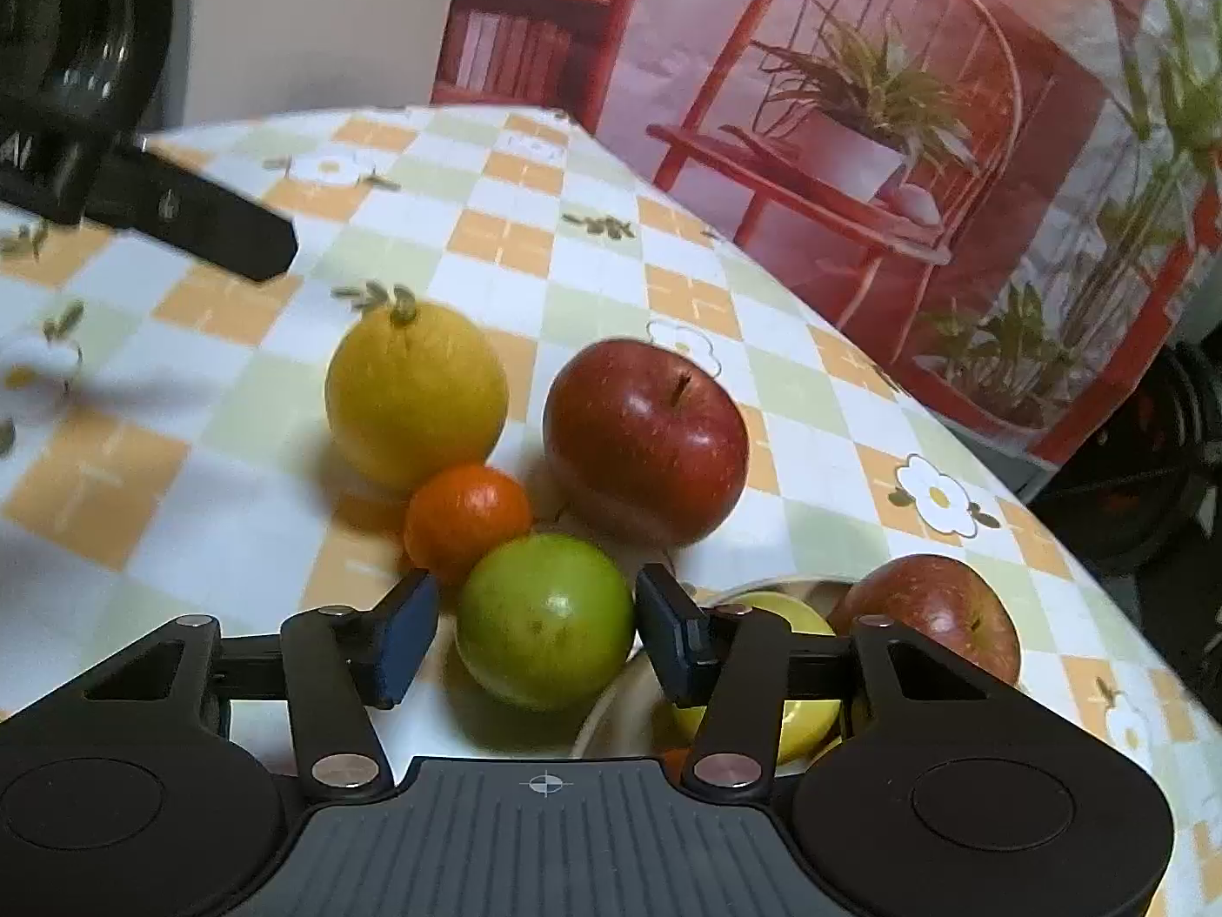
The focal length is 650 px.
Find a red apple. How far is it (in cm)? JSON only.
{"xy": [647, 438], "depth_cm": 18.1}
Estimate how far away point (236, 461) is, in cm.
19.9
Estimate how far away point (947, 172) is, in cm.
68.2
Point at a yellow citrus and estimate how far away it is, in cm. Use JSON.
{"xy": [417, 391], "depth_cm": 17.0}
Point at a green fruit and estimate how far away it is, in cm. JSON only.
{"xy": [544, 621], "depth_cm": 14.1}
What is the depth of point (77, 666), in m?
0.134
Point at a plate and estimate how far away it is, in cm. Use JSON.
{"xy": [612, 708], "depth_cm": 14.6}
